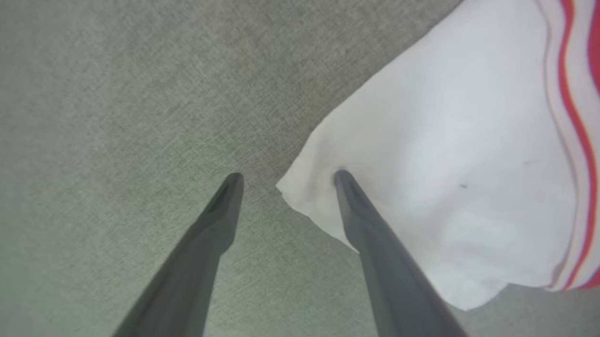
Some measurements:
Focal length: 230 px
<question>distance pixel (x=117, y=86) and pixel (x=492, y=25)
[A] 0.29 meters
[B] 0.16 meters</question>
<answer>[B]</answer>
<question>Determine the distance from pixel (x=472, y=200) to pixel (x=171, y=126).
[A] 0.14 meters
[B] 0.07 meters</question>
<answer>[A]</answer>
<question>Does pixel (x=171, y=126) lie farther from the camera than pixel (x=246, y=305)?
[A] Yes
[B] No</question>
<answer>[B]</answer>
<question>Let me know whether pixel (x=117, y=86) is farther from the camera than 0.06 meters.
[A] No
[B] Yes</question>
<answer>[B]</answer>
<question>Would you say pixel (x=492, y=25) lies more than 0.2 meters from where the camera is?
[A] Yes
[B] No</question>
<answer>[B]</answer>
